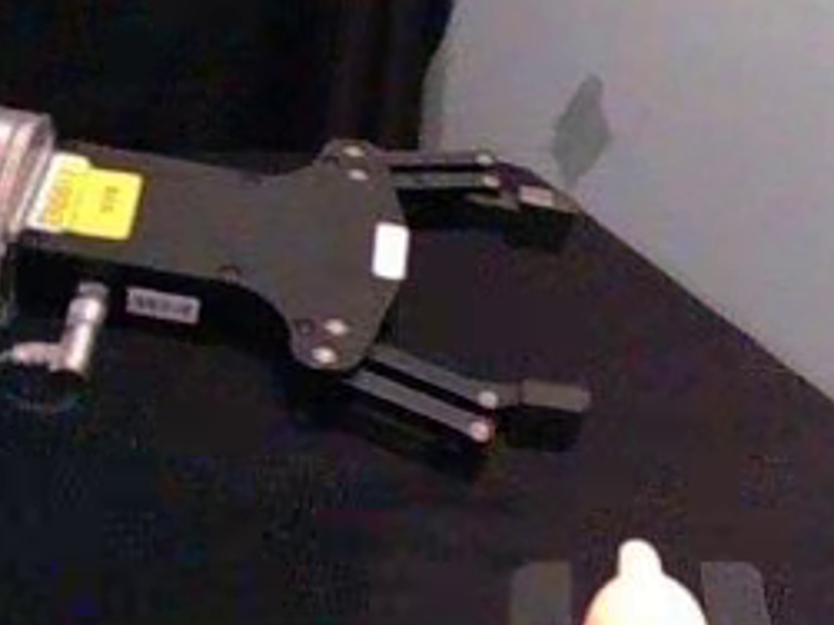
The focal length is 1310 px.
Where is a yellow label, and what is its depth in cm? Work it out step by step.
Pixel: (91, 204)
Edges: (45, 189), (139, 212)
Span in the image = √((139 − 45)² + (212 − 189)²) = 97 px
True span ≈ 2.4 cm
Distance = focal length × true span / span in the image = 1310 × 2.4 / 97 = 32.4 cm
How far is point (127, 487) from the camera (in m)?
0.46
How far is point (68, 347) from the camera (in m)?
0.31
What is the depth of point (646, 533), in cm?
48.7
